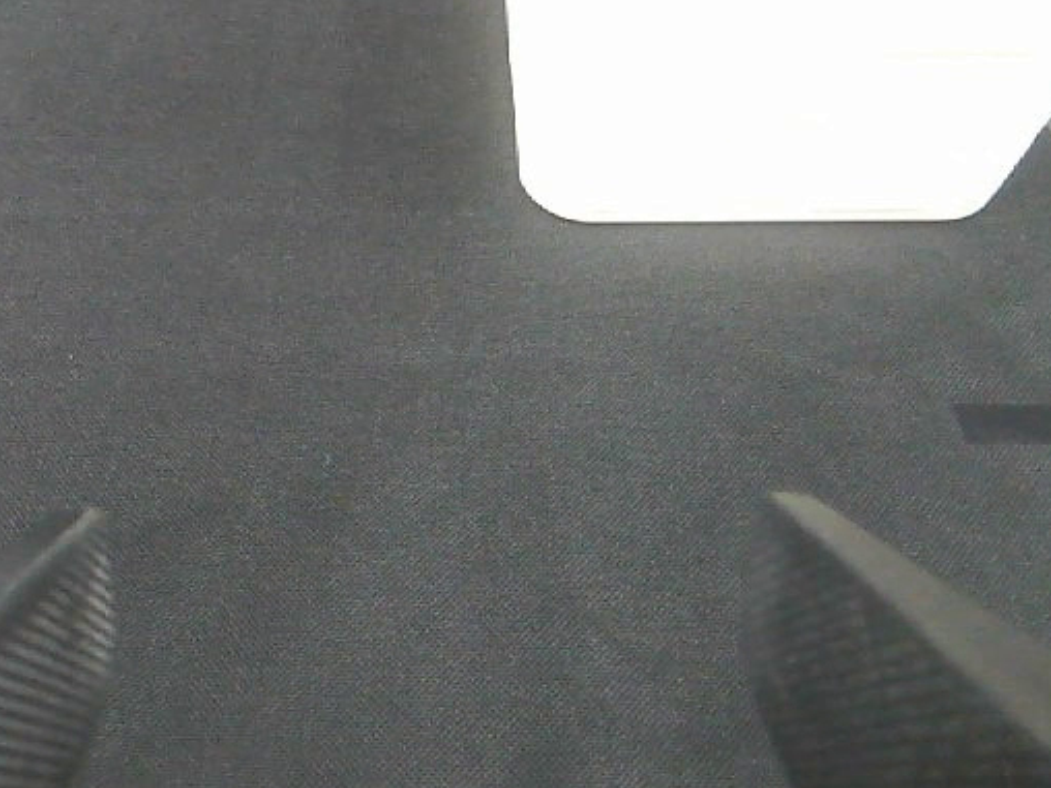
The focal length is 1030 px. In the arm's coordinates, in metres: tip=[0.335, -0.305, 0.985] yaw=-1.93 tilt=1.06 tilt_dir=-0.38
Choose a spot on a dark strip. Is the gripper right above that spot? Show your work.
Dark strip: at (1018, 420)
Going straight down, the gripper lands: below the image
Offset right in the image ≈ 0.256 m
Offset up in the image ≈ 0.180 m
Image right, in the arm's axes = (cos(yaw), sin(yaw)) = (cos(-1.93), sin(-1.93)) = (-0.352, -0.936)
Image up, in the arm's axes = (-sin(yaw), cos(yaw)) = (0.936, -0.352)
Move = offset right * image right + offset up * image up = 0.256 * (-0.352, -0.936) + 0.180 * (0.936, -0.352) = (0.078, -0.303) m
New position = tip + move = (0.335, -0.305) + (0.078, -0.303) = (0.413, -0.608) m
Length of the move = sqrt(0.078^2 + (-0.303)^2) = 0.313 m
Lined up (within 0.02 m)? 0.313 >= 0.02, so no
